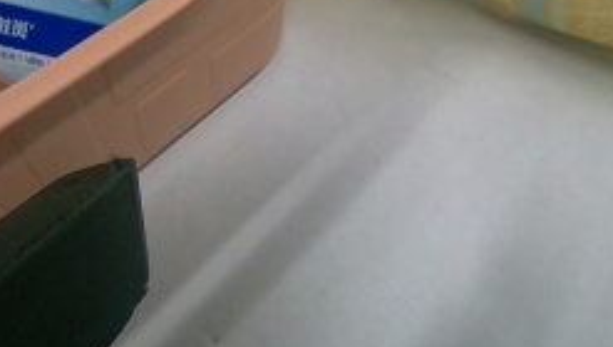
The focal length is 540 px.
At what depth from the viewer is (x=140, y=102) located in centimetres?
12.8

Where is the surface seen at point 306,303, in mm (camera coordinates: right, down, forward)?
(0, 32, 136)

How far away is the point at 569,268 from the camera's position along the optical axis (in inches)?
5.57

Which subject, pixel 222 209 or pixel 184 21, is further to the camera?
pixel 222 209

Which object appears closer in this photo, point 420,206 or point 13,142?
point 13,142

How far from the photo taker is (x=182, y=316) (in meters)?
0.13

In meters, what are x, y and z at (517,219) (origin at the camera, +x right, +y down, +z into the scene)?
(0.060, 0.013, 0.149)

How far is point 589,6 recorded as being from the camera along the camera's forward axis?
170 mm

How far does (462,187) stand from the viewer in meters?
0.15

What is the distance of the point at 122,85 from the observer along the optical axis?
0.12 meters

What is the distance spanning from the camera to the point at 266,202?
0.491 ft

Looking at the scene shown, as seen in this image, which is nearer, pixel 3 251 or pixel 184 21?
pixel 3 251

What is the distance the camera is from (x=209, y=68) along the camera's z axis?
14.3 cm

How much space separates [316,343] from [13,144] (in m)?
0.08

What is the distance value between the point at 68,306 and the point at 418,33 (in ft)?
0.49

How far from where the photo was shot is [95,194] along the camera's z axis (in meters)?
0.07

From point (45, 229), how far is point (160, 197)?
83mm

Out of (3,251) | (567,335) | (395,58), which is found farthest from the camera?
(395,58)

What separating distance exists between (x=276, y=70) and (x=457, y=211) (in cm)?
7.2

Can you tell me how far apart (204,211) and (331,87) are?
0.06 m

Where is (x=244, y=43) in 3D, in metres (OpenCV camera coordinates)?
(-0.017, -0.036, 0.150)

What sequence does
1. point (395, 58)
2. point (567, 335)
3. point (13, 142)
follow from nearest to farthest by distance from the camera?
point (13, 142) < point (567, 335) < point (395, 58)

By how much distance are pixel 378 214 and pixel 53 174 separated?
3.14 inches
